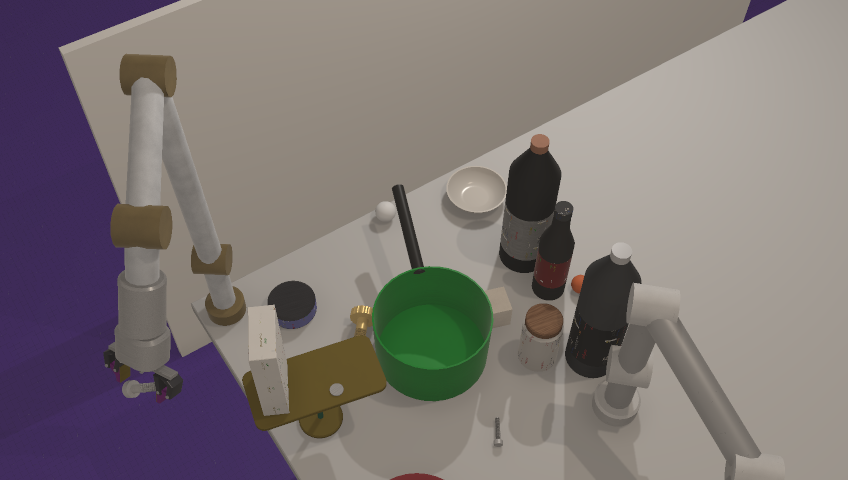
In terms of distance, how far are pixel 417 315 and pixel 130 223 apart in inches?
27.49

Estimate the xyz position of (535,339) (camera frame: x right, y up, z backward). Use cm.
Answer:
(18.2, -16.2, -153.5)

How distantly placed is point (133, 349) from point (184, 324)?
43.48 inches

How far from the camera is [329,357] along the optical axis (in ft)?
4.855

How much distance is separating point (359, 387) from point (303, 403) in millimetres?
88

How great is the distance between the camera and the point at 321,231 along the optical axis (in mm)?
2301

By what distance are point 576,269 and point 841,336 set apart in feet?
1.566

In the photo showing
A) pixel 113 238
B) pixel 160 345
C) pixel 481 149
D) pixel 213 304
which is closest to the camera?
pixel 113 238

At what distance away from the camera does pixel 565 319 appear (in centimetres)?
168.1

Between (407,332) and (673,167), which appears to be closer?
(407,332)

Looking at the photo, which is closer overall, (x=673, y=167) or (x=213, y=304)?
(x=213, y=304)

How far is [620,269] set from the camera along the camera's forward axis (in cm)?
139.9

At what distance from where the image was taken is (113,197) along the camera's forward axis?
2634 mm

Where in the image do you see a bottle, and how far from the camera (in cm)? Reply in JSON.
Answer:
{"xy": [554, 255], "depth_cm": 159.5}

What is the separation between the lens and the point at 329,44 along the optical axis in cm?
187.3

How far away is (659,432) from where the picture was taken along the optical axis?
5.091 feet

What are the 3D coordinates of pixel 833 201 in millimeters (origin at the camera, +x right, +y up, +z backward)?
(805, 76, -1850)

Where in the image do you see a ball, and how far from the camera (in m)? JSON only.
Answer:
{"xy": [385, 211], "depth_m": 1.779}

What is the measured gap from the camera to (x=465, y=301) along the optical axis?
1.649 meters
